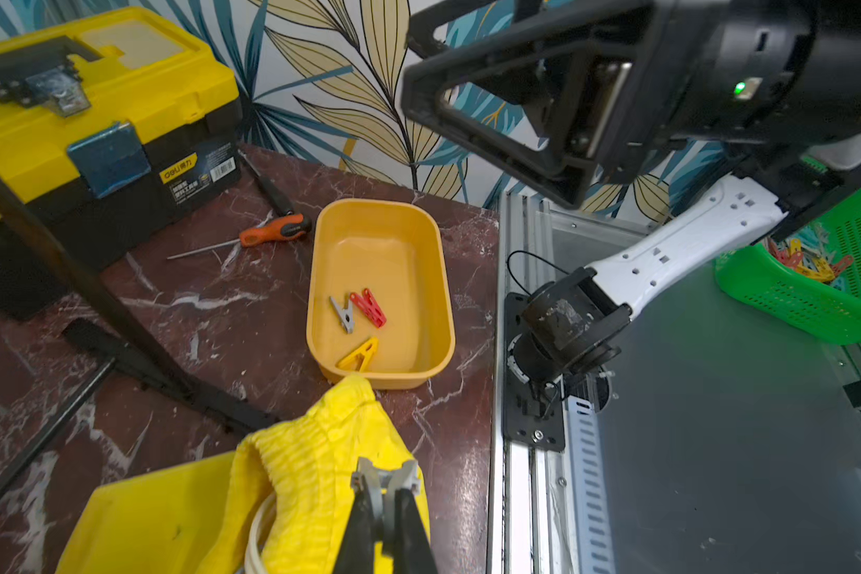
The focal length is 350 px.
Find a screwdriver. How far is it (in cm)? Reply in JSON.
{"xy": [284, 230], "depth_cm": 49.9}
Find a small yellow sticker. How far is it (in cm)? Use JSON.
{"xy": [186, 164], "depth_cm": 46.1}
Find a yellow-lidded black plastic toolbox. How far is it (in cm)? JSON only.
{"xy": [96, 107], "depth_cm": 34.8}
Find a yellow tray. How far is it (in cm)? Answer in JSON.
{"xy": [379, 249], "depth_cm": 52.9}
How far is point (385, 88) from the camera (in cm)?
54.3
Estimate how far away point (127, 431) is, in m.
0.362
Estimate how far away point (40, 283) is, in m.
0.391
